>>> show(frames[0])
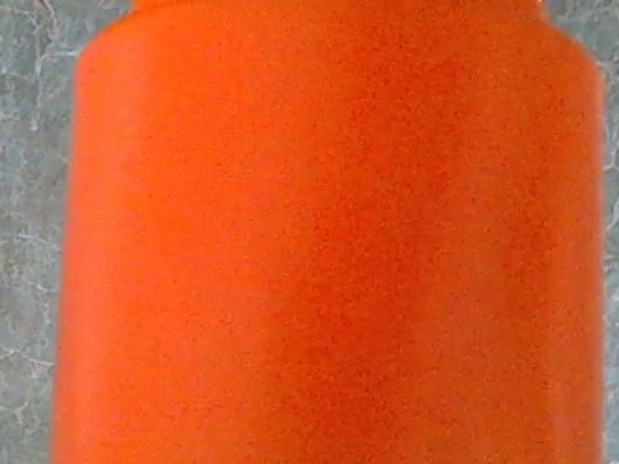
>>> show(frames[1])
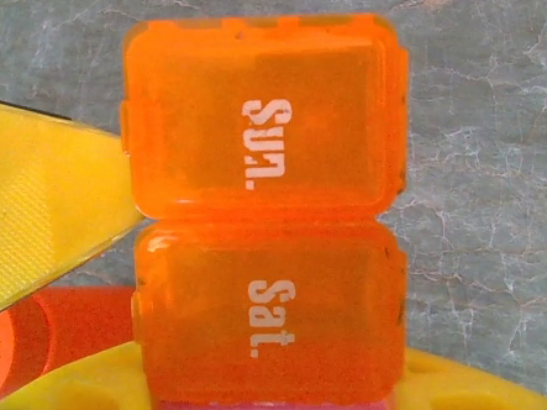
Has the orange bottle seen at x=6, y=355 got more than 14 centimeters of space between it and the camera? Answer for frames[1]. Yes
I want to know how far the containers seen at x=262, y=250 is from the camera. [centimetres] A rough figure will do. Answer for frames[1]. About 7 centimeters
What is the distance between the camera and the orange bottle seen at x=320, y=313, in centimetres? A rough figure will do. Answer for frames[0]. About 5 centimeters
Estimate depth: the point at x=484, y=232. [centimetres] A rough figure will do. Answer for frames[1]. About 25 centimeters
